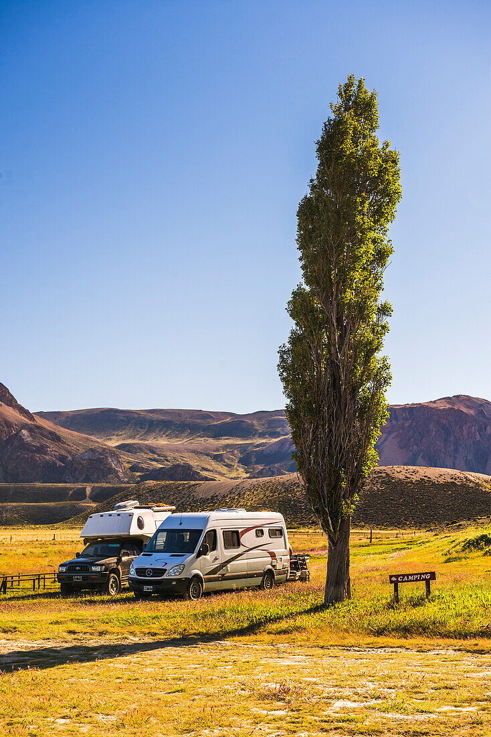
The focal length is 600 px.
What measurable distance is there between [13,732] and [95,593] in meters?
16.0

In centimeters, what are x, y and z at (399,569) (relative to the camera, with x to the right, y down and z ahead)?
(617, 806, 2428)

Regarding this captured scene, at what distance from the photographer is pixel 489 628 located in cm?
1164

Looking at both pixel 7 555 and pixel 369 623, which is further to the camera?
pixel 7 555

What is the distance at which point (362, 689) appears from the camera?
7457mm

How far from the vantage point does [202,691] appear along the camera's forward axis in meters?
7.60

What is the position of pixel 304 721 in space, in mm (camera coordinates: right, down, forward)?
(614, 3662, 6266)

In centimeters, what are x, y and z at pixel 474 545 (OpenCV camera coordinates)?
(1143, 879, 3012)

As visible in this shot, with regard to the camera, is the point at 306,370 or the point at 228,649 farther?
the point at 306,370

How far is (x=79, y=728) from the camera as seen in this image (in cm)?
627

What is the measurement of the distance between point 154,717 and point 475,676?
4311 mm

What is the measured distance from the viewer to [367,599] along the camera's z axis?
50.9ft

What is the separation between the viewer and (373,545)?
52.4 m

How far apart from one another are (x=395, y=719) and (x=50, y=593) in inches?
728

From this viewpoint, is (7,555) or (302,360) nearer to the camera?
(302,360)

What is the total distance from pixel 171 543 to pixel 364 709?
12.7 metres

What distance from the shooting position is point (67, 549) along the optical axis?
5069cm

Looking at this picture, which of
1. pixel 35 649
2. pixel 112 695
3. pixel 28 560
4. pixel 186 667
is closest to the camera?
pixel 112 695

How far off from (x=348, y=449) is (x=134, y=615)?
6836 mm

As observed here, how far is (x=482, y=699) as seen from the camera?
6809 millimetres

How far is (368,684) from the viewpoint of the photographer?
25.3 ft

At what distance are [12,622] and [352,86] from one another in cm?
1718

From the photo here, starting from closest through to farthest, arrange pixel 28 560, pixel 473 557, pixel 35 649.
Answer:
pixel 35 649, pixel 473 557, pixel 28 560
